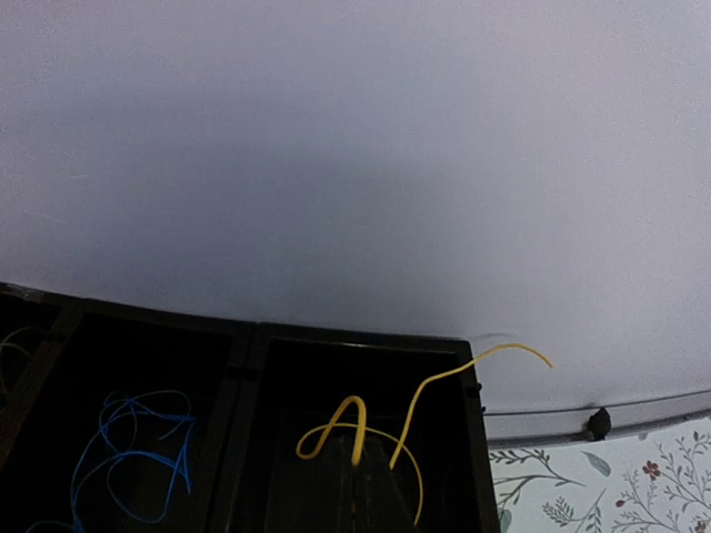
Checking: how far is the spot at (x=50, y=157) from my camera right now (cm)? ~14.6 centimetres
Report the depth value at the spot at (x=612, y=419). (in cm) ~25.7 centimetres
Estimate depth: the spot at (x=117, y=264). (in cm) ~19.0 centimetres
